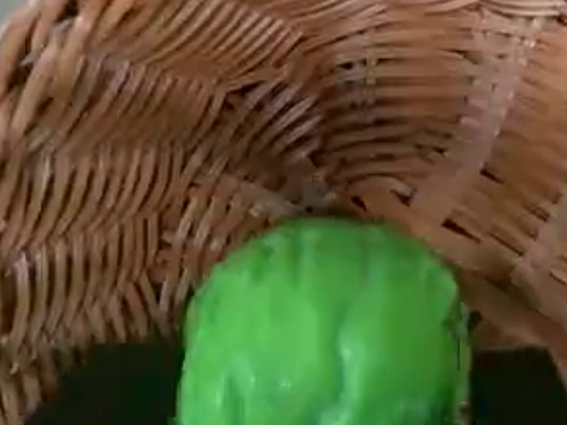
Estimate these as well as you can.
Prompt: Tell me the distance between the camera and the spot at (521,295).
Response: 19.8 centimeters

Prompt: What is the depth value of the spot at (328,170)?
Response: 19.7 centimeters

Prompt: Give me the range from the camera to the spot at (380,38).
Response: 18.1 centimeters

